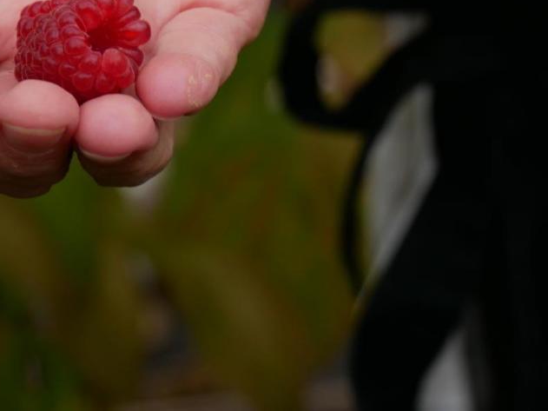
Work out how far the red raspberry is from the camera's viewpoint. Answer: 289 mm
